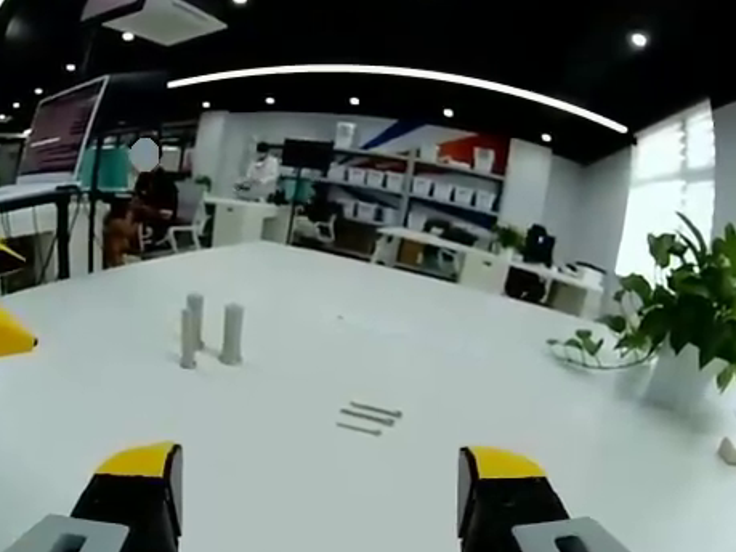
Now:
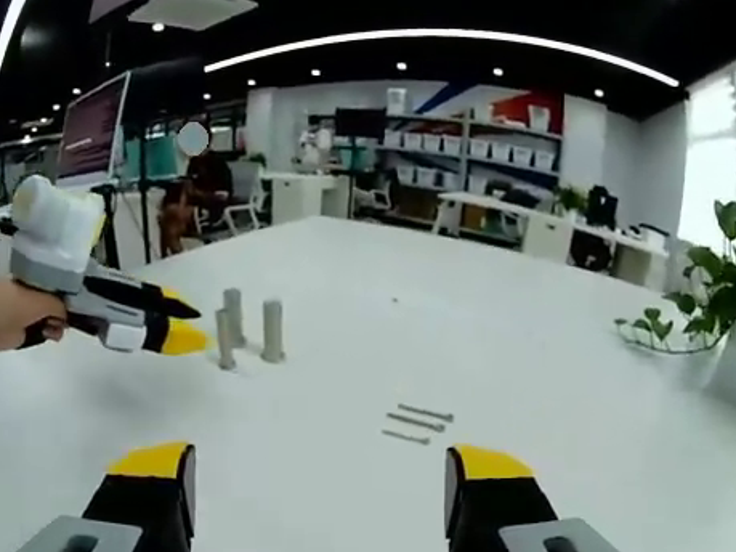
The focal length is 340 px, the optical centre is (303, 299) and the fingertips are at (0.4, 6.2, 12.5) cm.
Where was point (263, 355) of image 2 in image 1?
[221, 358]
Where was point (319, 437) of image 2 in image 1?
[281, 428]
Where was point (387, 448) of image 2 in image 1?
[343, 441]
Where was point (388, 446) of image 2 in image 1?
[344, 439]
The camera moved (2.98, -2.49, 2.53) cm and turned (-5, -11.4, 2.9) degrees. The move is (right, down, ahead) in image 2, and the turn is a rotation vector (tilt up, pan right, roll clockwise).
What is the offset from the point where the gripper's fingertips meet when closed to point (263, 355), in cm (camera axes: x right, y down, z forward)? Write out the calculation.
In image 1: (221, 358)
Lens distortion: too large to triangulate
Depth by eye ~ 36.2 cm
Right of the camera = (x - centre x) * depth / focal length = (263 - 303) * 36.2 / 340 = -4.3 cm
Down from the camera = (y - centre y) * depth / focal length = (355 - 299) * 36.2 / 340 = 6.0 cm
Offset = (right, down, depth) - fingertips = (-4.3, 6.0, 36.2) - (0.4, 6.2, 12.5) = (-4.7, -0.2, 23.7) cm
Would the fingertips close on that exact spot? no
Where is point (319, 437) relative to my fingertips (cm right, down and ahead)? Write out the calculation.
In image 1: (281, 428)
Lens distortion: small
Corrected for the turn = (281, 428) rotated by (5, 11.4, -2.9) degrees = (354, 395)
Parallax in y = 395 - 437 = -42 px
Pixels from centre = 395 - 299 = 96 px
Depth = (focal length * move down - pixels from centre * move ahead) / parallax = (340 * (-2.49) - 96 * 2.53) / (-42) = (-846.6 - 242.88) / (-42) = -1089.48 / (-42) = 25.9 cm
Right of the camera ~ 1.3 cm
Down from the camera ~ 11.2 cm
Offset = (right, down, depth) - fingertips = (1.3, 11.2, 25.9) - (0.4, 6.2, 12.5) = (0.9, 5.0, 13.4) cm
Would the fingertips close on that exact spot? no
